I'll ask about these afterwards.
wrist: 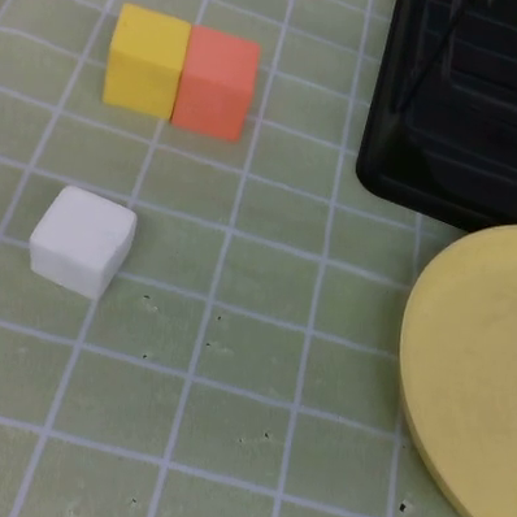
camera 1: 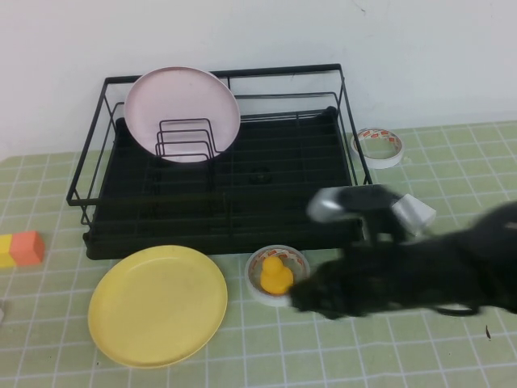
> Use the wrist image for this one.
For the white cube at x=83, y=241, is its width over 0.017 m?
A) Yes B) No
A) Yes
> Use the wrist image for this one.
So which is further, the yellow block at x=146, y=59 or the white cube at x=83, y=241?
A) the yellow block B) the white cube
A) the yellow block
